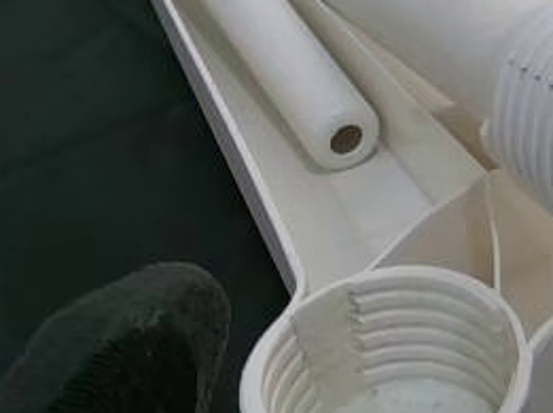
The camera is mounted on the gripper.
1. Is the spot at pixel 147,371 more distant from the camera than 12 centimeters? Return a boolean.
false
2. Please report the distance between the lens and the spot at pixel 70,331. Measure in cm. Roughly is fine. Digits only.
8
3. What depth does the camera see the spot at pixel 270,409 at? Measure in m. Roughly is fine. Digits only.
0.17
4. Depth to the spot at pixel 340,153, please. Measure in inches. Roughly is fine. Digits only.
11
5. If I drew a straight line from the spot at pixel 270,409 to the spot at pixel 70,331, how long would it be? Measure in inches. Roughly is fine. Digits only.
4
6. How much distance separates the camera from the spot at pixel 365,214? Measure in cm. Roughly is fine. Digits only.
26
